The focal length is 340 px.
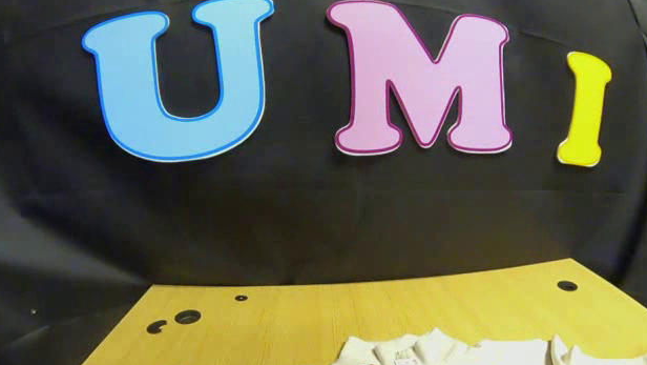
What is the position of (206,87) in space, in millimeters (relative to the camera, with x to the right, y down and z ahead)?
(-188, -184, 518)

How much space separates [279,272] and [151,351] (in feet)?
1.06

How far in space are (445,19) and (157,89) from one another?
1.726 feet

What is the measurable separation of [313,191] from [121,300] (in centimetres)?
54.2

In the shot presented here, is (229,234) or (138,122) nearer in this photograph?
(138,122)

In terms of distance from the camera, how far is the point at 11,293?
0.46m

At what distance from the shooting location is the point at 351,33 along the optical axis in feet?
1.68

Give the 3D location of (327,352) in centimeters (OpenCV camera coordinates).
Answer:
(1.4, 30.1, 46.7)

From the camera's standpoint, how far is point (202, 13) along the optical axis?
475mm

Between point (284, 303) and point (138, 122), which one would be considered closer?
point (138, 122)

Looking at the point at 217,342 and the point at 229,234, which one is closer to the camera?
the point at 217,342

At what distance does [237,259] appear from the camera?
0.66 m

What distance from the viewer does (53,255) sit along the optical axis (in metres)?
0.56

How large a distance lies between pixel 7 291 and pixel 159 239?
1.338 ft

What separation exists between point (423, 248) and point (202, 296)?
1.606ft

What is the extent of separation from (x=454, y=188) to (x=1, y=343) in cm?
105.6

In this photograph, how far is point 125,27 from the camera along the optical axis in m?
0.46

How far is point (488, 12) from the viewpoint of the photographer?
0.52 metres

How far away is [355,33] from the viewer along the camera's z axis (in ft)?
1.69

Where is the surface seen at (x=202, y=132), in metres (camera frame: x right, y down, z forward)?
(-0.201, -0.101, 0.538)

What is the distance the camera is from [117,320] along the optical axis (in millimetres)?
627
